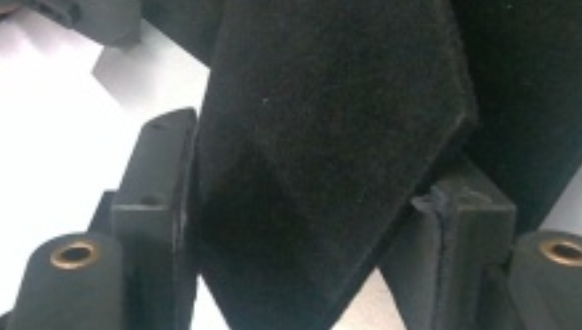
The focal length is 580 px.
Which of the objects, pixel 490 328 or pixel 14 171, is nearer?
pixel 490 328

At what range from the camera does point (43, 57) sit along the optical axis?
0.246m

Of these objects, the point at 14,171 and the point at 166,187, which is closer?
the point at 166,187

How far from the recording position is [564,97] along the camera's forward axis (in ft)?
0.303

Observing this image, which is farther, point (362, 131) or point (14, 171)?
point (14, 171)

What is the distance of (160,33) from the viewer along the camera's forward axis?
0.210 metres

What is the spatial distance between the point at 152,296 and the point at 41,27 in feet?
0.745

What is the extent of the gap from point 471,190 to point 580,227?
2.23 inches

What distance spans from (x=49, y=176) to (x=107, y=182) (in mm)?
32

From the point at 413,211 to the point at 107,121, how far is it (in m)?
0.152

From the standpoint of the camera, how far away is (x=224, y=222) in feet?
0.324

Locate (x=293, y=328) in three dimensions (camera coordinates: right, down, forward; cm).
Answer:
(0.0, 2.3, 8.6)

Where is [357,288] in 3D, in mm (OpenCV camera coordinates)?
(9, 17, 82)

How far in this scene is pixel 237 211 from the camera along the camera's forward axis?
0.097 metres

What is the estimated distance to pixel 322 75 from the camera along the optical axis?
9.2 cm

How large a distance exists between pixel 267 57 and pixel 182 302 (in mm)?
46

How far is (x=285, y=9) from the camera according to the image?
103mm

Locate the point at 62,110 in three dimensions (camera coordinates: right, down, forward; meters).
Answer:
(-0.091, -0.022, 0.221)

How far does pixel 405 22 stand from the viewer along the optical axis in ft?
0.275

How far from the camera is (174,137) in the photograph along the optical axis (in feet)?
0.297

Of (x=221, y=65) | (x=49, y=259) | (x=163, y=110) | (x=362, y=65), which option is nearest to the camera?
(x=49, y=259)

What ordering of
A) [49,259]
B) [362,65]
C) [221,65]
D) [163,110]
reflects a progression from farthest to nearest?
[163,110] → [221,65] → [362,65] → [49,259]
